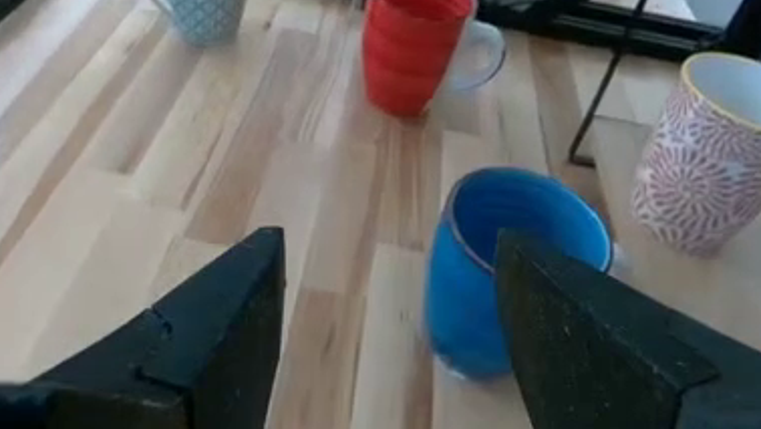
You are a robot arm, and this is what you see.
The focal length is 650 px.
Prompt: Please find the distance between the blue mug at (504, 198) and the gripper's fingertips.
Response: 0.277 metres

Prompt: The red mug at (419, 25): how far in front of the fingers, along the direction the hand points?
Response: 0.397 metres

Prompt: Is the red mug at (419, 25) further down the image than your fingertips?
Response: No

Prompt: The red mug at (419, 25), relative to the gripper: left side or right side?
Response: Right

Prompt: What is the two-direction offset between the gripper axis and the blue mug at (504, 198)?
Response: Right by 0.083 metres / down by 0.101 metres

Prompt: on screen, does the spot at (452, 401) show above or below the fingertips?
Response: Below

